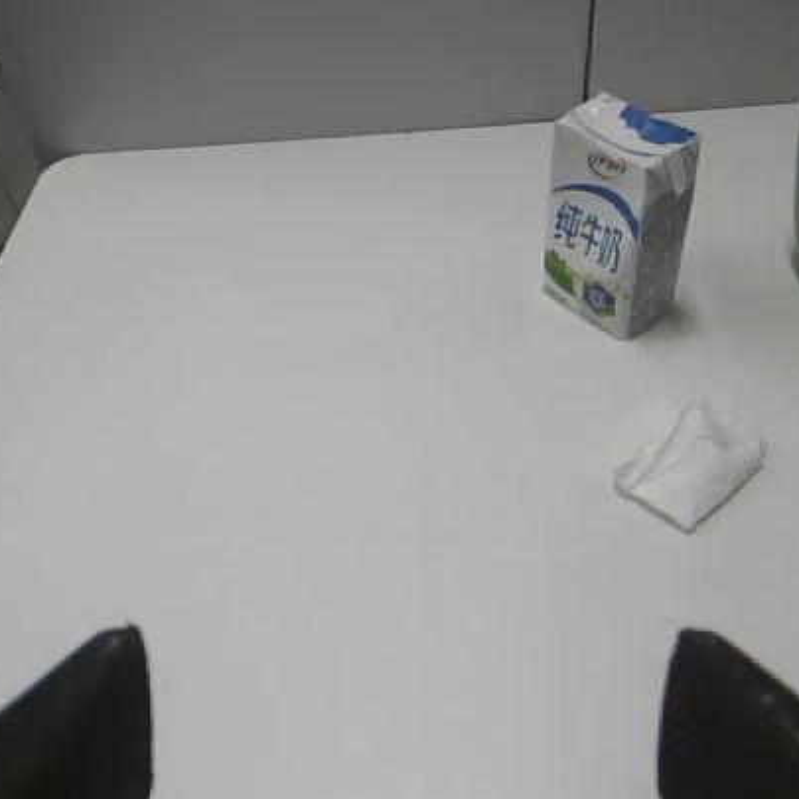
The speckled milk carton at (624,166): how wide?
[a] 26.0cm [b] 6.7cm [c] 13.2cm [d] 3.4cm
b
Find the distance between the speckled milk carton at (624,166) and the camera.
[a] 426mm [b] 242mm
a
